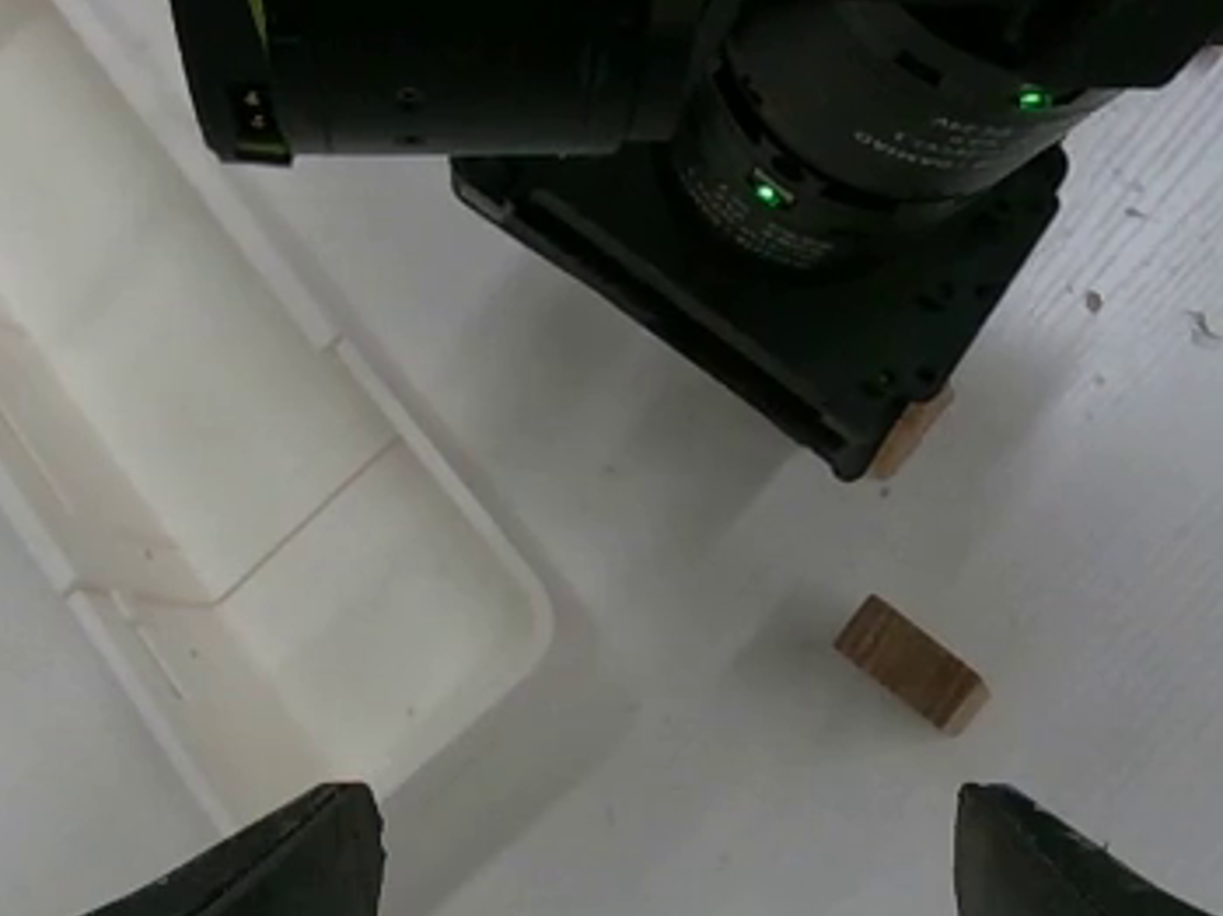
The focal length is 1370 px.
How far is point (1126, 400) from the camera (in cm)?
34.0
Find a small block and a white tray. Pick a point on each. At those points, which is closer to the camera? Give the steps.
Small block: at (882, 641), depth ≈ 29.1 cm
White tray: at (298, 592), depth ≈ 38.6 cm
Compare the depths: 29.1 < 38.6
Answer: small block
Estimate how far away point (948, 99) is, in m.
0.156
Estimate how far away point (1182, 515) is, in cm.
33.5
